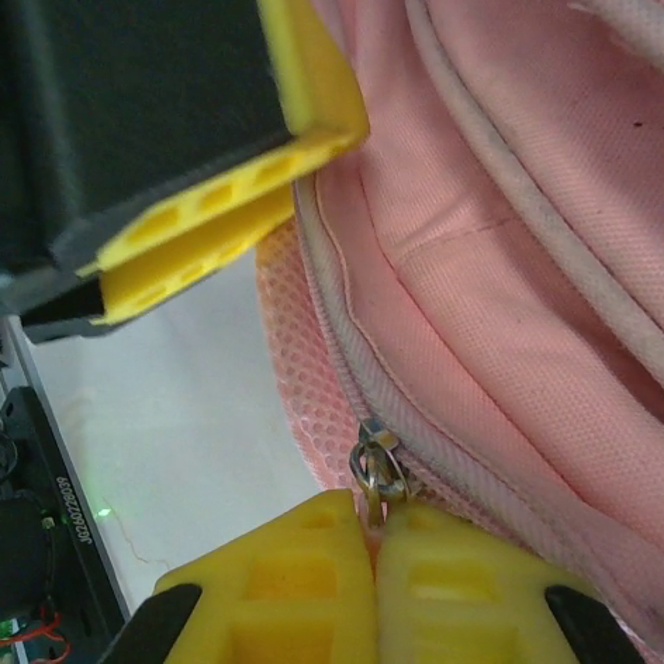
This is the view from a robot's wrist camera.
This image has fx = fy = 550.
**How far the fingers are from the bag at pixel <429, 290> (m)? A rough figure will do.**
0.05 metres

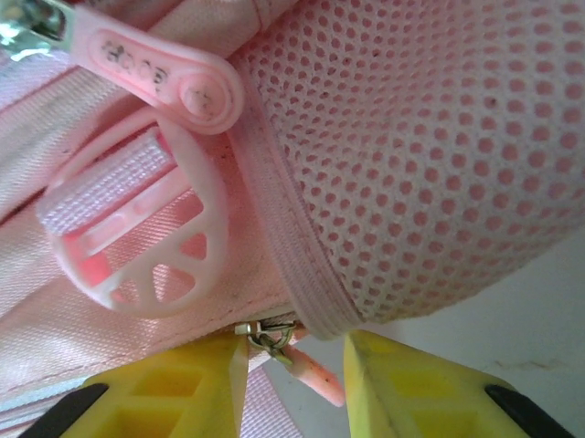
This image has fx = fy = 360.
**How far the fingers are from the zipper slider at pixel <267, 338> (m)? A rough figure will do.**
0.01 metres

